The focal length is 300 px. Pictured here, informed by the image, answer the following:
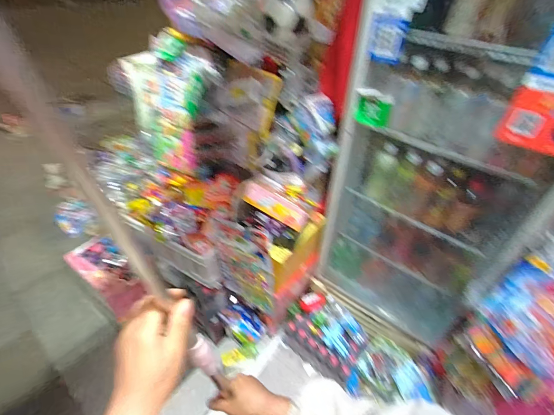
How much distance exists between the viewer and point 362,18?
2.482 feet

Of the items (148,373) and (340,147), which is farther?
(340,147)

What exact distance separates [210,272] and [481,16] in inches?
49.02

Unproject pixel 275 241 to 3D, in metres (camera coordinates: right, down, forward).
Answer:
(-0.006, 0.127, 1.090)

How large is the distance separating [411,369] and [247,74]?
130.1 cm

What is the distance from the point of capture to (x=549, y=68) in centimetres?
62.3

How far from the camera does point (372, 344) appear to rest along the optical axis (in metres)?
1.282

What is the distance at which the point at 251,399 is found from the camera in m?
0.511

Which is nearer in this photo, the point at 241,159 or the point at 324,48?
the point at 324,48

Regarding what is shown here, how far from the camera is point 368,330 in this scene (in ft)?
4.243

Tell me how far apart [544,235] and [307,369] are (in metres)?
1.051

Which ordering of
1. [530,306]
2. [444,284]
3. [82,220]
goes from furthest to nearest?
[82,220]
[444,284]
[530,306]

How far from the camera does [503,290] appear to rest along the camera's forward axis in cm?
77.9

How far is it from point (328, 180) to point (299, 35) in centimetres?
51.0

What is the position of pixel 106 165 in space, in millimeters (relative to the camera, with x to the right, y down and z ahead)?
(-1399, -341, 2424)

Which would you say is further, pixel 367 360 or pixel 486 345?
pixel 367 360

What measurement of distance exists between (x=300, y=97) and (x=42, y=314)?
5.372 ft

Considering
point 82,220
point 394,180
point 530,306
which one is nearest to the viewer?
point 530,306

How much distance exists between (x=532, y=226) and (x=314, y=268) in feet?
2.663

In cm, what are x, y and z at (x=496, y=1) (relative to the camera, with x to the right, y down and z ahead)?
(51.4, -48.2, 69.1)

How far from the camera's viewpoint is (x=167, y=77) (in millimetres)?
1345

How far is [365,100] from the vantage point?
85.2cm

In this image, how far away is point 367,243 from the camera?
121.9cm
